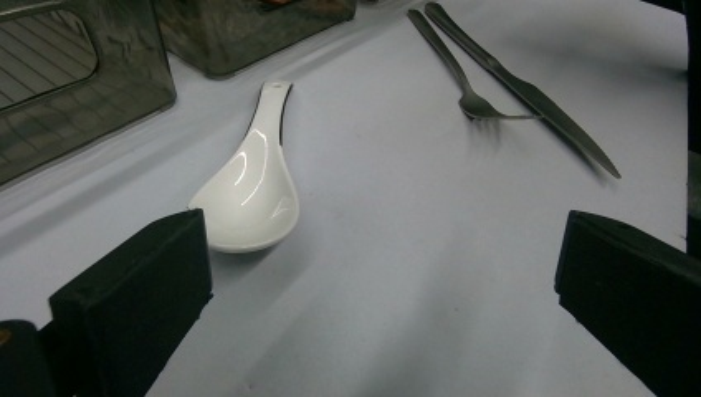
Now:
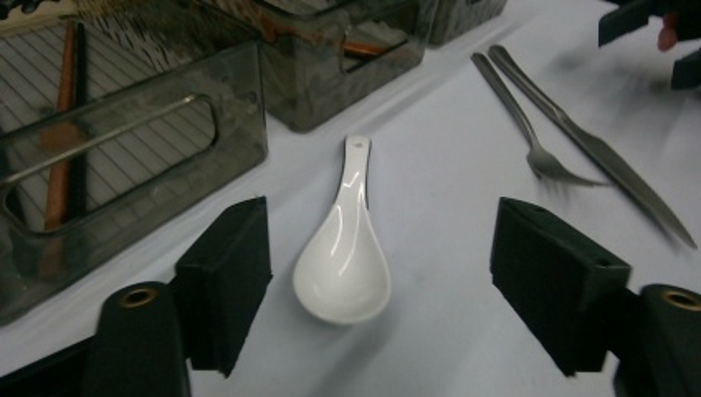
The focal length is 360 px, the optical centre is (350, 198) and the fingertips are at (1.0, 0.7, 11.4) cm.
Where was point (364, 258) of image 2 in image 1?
[271, 188]
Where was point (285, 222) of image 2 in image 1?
[190, 163]
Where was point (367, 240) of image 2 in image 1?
[277, 172]
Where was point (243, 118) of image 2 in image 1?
[135, 50]
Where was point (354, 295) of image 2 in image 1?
[258, 225]
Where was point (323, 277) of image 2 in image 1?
[223, 210]
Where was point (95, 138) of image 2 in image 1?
out of view
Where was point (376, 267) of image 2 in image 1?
[285, 199]
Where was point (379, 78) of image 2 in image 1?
[307, 28]
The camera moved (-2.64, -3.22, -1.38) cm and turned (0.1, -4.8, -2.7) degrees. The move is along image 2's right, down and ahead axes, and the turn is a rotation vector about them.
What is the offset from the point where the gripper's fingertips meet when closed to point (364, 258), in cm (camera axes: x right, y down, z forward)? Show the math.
In image 1: (271, 188)
Lens distortion: small
With the camera's turn undone = (271, 188) rotated by (-0.1, 4.8, 2.7) degrees = (303, 186)
Shift in y = 186 − 258 = -72 px
Pixels from centre = 186 − 198 = -12 px
Depth = (focal length × move down − pixels from centre × move ahead) ÷ shift = (360 × (-3.22) − (-12) × (-1.38)) ÷ (-72) = (-1159.2 − 16.56) ÷ (-72) = -1175.76 ÷ (-72) = 16.3 cm
Right of the camera = (x − centre x) × depth ÷ focal length = (364 − 350) × 16.3 ÷ 360 = 0.6 cm
Down from the camera = (y − centre y) × depth ÷ focal length = (258 − 198) × 16.3 ÷ 360 = 2.7 cm
Offset = (right, down, depth) − fingertips = (0.6, 2.7, 16.3) − (1.0, 0.7, 11.4) = (-0.4, 2.0, 4.9) cm
Would the fingertips close on that exact spot? no
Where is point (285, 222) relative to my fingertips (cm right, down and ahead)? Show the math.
In image 1: (190, 163)
Lens distortion: small
With the camera's turn undone = (190, 163) rotated by (-0.1, 4.8, 2.7) degrees = (227, 158)
Shift in y = 158 − 222 = -64 px
Pixels from centre = 158 − 198 = -40 px
Depth = (focal length × move down − pixels from centre × move ahead) ÷ shift = (360 × (-3.22) − (-40) × (-1.38)) ÷ (-64) = (-1159.2 − 55.2) ÷ (-64) = -1214.4 ÷ (-64) = 19.0 cm
Right of the camera = (x − centre x) × depth ÷ focal length = (285 − 350) × 19.0 ÷ 360 = -3.4 cm
Down from the camera = (y − centre y) × depth ÷ focal length = (222 − 198) × 19.0 ÷ 360 = 1.3 cm
Offset = (right, down, depth) − fingertips = (-3.4, 1.3, 19.0) − (1.0, 0.7, 11.4) = (-4.4, 0.6, 7.6) cm
Would the fingertips close on that exact spot? no
